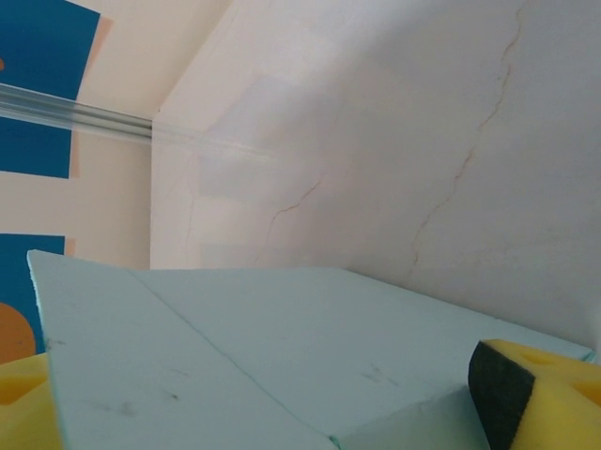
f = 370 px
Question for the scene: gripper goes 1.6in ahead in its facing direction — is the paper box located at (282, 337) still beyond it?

no

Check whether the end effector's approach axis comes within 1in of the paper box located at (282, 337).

yes

